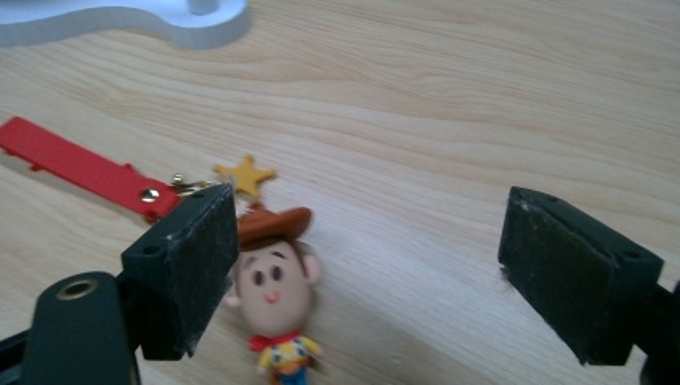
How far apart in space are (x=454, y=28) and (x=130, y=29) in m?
0.223

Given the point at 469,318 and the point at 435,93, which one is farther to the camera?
the point at 435,93

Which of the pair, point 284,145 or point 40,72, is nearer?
point 284,145

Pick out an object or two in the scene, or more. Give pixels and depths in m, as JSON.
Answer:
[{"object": "cowboy keychain", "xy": [276, 292], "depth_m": 0.112}]

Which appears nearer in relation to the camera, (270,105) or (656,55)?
(270,105)

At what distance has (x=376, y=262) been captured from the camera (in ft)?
0.479

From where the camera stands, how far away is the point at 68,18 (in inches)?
8.87

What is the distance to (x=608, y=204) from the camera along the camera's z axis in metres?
0.164

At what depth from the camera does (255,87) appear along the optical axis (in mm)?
205

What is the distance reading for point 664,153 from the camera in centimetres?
18.2

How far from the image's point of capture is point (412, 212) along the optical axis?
15.9 cm

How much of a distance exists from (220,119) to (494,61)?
0.568ft

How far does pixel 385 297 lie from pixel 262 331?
50 mm

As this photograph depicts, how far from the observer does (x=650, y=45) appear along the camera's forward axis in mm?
237

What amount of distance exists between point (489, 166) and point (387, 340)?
10.1cm

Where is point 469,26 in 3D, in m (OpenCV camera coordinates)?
(0.092, -0.118, 0.246)

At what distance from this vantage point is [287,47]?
0.226 metres

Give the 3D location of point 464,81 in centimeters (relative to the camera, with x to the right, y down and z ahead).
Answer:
(7.6, -6.7, 21.1)
